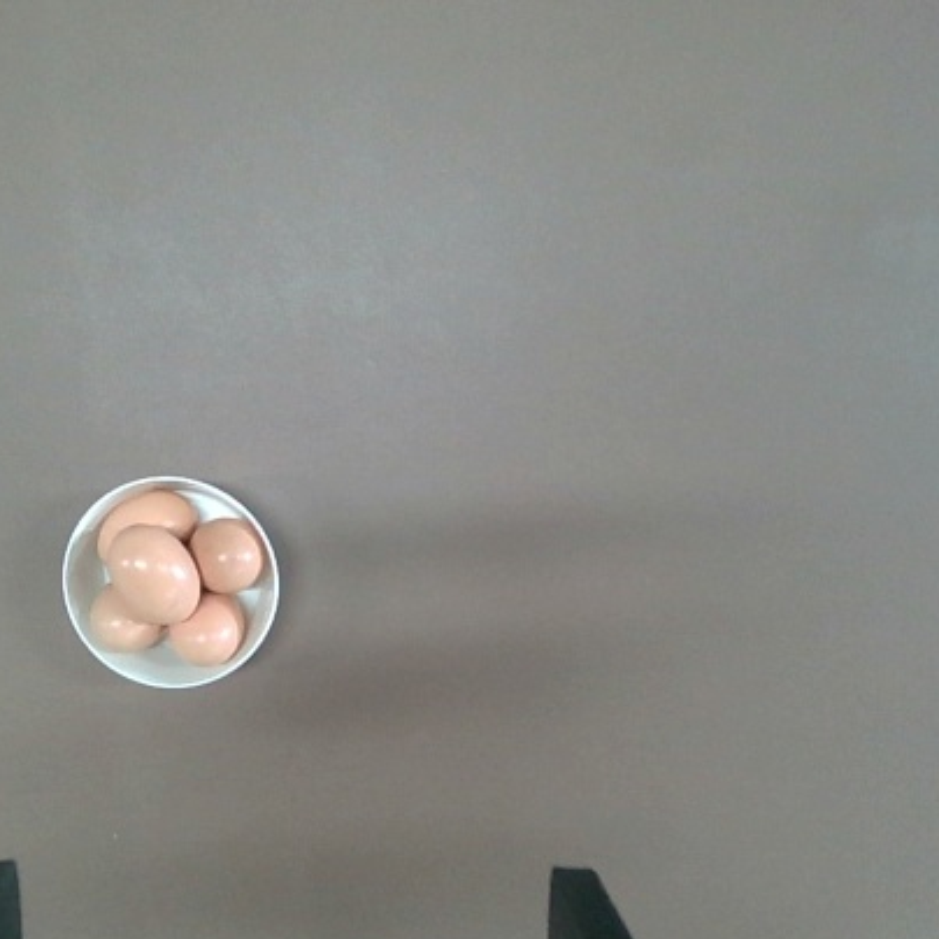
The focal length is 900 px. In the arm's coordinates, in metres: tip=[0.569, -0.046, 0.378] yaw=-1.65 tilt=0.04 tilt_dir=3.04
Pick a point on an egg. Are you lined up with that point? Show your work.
Egg: at (154, 575)
Where the gripper would land: (330, 562)
Error right in the image ≈ -0.092 m
Error up in the image ≈ 0.004 m
Image right, in the arm's axes = (cos(yaw), sin(yaw)) = (cos(-1.65), sin(-1.65)) = (-0.079, -0.997)
Image up, in the arm's axes = (-sin(yaw), cos(yaw)) = (0.997, -0.079)
Move = error right · image right + error up · image up = -0.092 · (-0.079, -0.997) + 0.004 · (0.997, -0.079) = (0.011, 0.091) m
Target = tip + move = (0.569, -0.046) + (0.011, 0.091) = (0.580, 0.045) m
Length of the move = √(0.011² + 0.091²) = 0.092 m
Lined up (within 0.02 m)? 0.092 ≥ 0.02, so no
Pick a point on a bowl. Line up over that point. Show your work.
Bowl: at (159, 668)
Where the gripper would land: (330, 562)
Error right in the image ≈ -0.097 m
Error up in the image ≈ -0.054 m
Image right, in the arm's axes = (cos(yaw), sin(yaw)) = (cos(-1.65), sin(-1.65)) = (-0.079, -0.997)
Image up, in the arm's axes = (-sin(yaw), cos(yaw)) = (0.997, -0.079)
Move = error right · image right + error up · image up = -0.097 · (-0.079, -0.997) + (-0.054) · (0.997, -0.079) = (-0.046, 0.101) m
Target = tip + move = (0.569, -0.046) + (-0.046, 0.101) = (0.523, 0.055) m
Length of the move = √((-0.046)² + 0.101²) = 0.111 m
Lined up before moving (within 0.02 m)? 0.111 ≥ 0.02, so no
